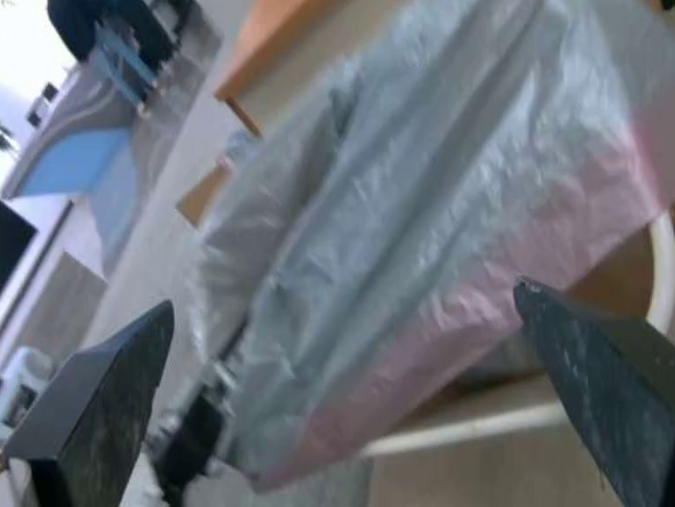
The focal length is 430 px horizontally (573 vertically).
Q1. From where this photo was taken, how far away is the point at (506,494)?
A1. Approximately 0.533 m.

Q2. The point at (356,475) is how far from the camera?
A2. Close to 0.697 m.

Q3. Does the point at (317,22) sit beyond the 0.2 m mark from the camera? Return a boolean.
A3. True

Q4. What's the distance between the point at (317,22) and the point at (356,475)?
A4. The distance is about 0.516 m.

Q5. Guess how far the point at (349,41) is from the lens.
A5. Looks like 0.455 m.

